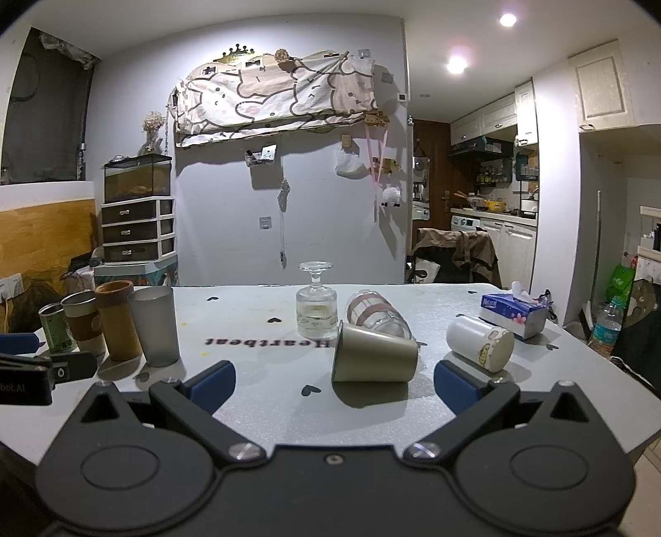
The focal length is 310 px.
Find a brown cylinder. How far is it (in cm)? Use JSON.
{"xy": [120, 334], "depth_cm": 39.7}
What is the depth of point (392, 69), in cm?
117.2
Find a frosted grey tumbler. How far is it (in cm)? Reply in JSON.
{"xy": [152, 305], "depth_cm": 37.7}
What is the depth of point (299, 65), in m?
1.141
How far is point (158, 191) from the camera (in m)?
1.159
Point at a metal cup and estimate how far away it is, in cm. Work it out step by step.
Position in the image: (366, 355)
Edges: (372, 381), (379, 333)
Apparent span = sqrt((379 - 372)^2 + (381 - 333)^2) = 49 px
Real span: about 6.0 cm
Depth = focal length * real span / apparent span = 310 * 6.0 / 49 = 38.0 cm
